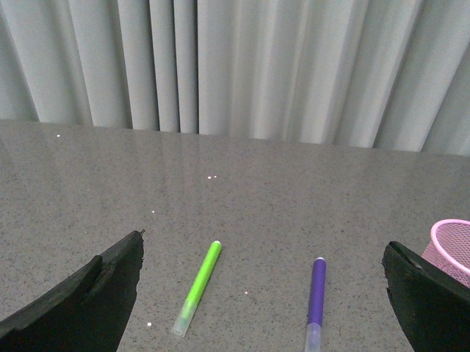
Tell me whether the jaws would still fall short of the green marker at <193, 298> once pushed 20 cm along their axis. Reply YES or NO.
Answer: NO
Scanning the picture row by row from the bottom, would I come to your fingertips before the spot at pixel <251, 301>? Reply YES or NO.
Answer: NO
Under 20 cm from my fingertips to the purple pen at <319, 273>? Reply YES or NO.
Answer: NO
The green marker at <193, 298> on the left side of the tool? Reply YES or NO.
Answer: YES
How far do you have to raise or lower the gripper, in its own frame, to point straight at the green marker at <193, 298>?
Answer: 21.5 cm down
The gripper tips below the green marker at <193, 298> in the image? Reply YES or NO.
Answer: NO
